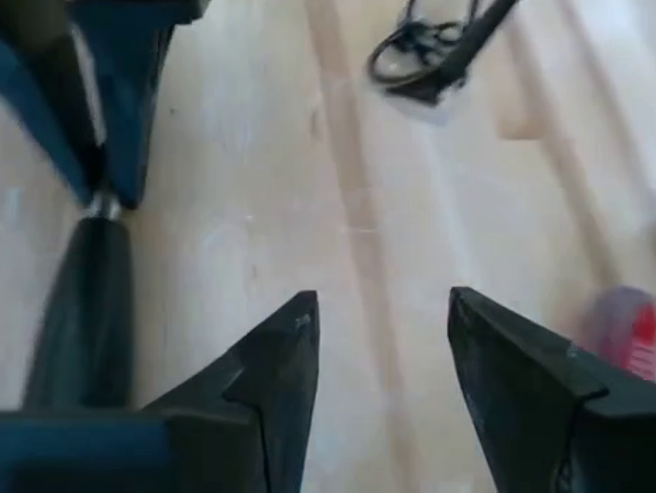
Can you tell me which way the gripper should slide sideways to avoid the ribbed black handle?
right
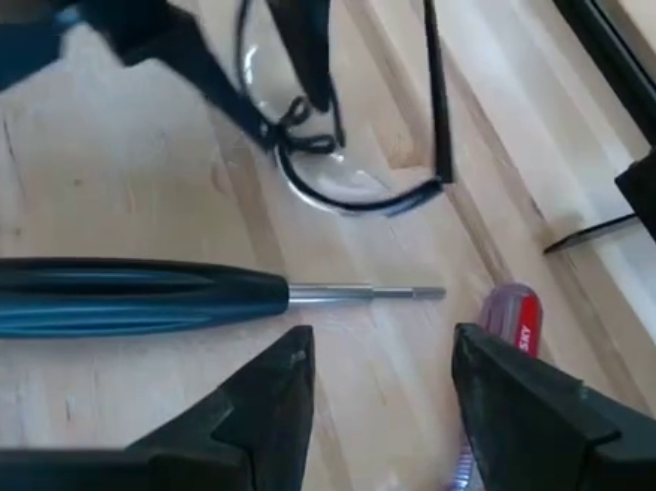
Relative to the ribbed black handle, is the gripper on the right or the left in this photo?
right
